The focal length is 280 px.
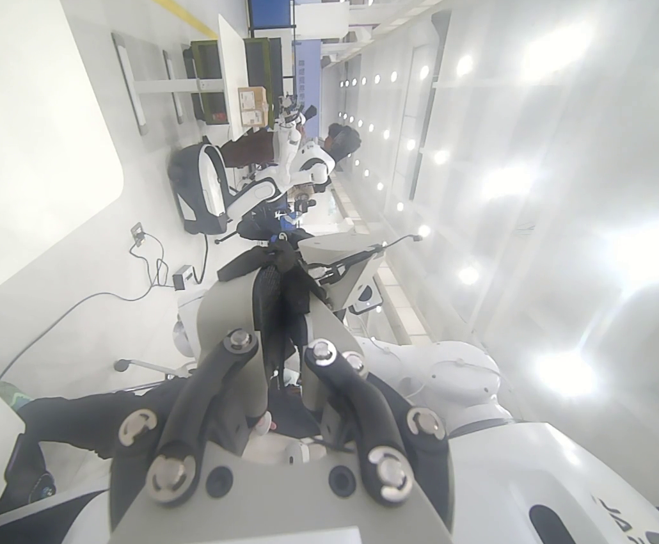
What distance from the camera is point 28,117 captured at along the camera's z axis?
0.286 metres

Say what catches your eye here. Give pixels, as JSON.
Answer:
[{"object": "black strip", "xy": [279, 305]}]

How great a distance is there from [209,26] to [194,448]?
429.3 centimetres

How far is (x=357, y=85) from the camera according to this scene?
273.90 inches

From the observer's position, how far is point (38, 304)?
95.6 cm

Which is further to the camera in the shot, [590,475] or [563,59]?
[563,59]

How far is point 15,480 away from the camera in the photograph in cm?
49.9

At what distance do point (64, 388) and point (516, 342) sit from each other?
441.3cm

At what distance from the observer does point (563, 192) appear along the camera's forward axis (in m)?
3.390

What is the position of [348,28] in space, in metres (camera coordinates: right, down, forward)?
(0.288, -4.845, 5.925)

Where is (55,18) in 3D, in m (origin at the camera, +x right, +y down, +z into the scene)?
(-0.360, -0.332, 0.330)

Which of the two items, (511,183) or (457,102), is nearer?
(511,183)

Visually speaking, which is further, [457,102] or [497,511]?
[457,102]

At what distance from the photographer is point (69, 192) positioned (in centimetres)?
34.2

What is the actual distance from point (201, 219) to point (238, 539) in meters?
2.414

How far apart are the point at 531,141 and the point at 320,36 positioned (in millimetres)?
4411

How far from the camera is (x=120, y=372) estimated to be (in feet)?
4.594

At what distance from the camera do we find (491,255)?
13.861 feet
